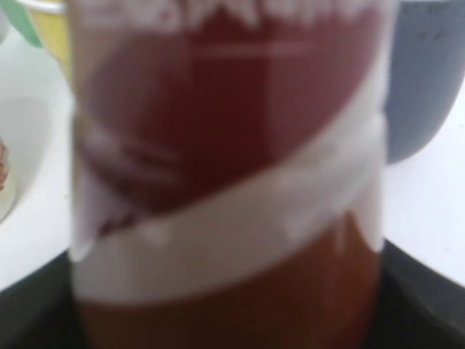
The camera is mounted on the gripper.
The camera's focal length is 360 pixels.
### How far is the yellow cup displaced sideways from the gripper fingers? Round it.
left by 7 centimetres

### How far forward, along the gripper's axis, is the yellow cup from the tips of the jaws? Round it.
about 4 centimetres

